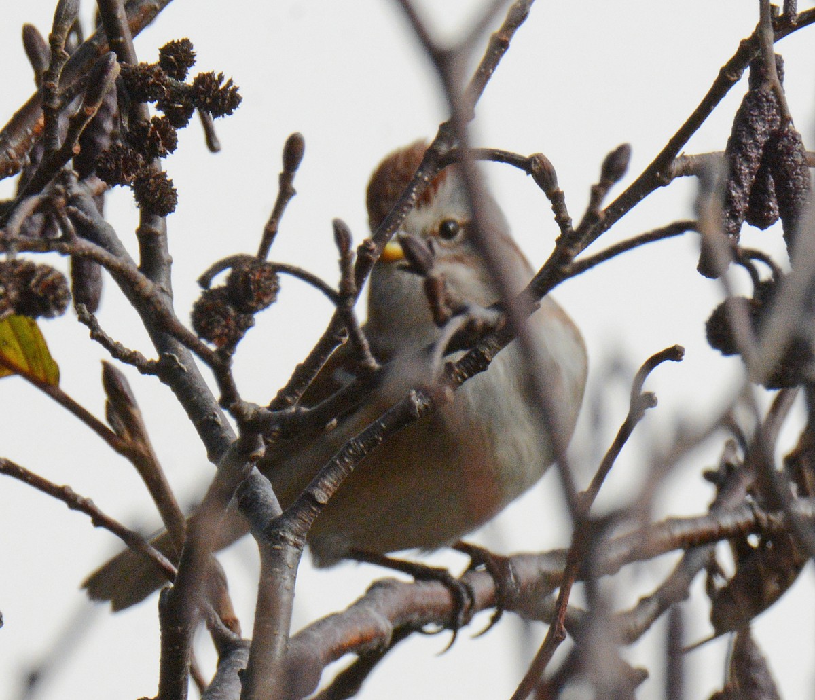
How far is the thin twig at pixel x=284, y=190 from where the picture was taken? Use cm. 35.8 cm, roughly.
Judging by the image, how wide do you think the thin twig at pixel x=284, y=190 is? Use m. Best guess: 0.004 m.
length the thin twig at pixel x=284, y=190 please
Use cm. 2.8 cm end to end.
